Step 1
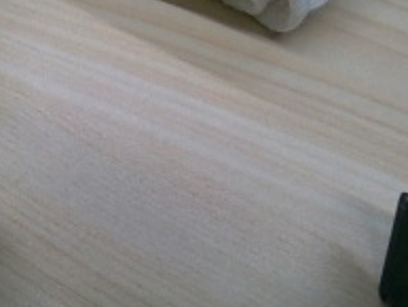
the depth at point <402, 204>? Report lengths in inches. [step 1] Approx. 3.5 in
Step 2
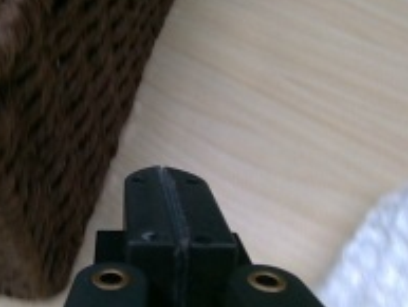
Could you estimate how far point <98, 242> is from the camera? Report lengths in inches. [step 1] Approx. 3.8 in
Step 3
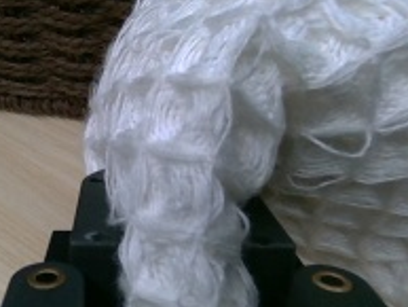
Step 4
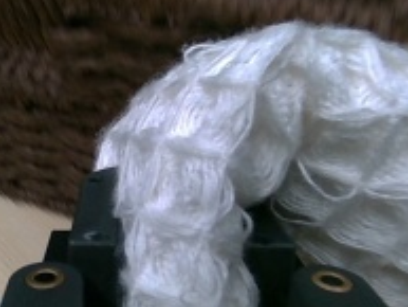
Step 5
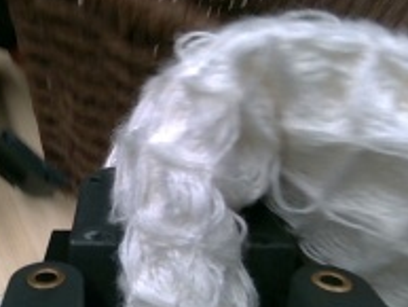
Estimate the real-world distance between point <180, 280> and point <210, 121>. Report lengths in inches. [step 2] Approx. 7.2 in
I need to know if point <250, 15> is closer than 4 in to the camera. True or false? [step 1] False
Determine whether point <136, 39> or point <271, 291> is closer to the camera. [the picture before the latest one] Point <271, 291>
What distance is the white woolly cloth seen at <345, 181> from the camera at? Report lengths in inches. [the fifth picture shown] Approx. 3.3 in
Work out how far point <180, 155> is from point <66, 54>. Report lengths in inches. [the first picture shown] Approx. 1.7 in
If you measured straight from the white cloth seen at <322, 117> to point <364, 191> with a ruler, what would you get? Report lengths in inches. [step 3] Approx. 0.9 in
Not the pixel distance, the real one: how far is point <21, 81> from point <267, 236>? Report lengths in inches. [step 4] Approx. 4.3 in
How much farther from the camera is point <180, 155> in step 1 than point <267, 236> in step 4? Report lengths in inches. 1.2 in
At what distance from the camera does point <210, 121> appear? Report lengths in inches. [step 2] Approx. 10.0 in
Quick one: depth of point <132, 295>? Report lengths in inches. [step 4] Approx. 2.8 in
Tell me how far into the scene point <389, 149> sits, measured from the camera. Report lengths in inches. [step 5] Approx. 3.1 in
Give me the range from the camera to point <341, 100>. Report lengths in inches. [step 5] Approx. 3.1 in
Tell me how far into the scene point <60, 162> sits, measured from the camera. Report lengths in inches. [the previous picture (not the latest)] Approx. 7.0 in
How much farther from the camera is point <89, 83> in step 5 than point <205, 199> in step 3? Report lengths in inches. 3.2 in
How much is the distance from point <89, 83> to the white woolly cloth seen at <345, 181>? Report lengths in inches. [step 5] Approx. 3.8 in
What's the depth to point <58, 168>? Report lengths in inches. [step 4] Approx. 7.1 in
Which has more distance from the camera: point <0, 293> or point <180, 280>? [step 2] Point <0, 293>
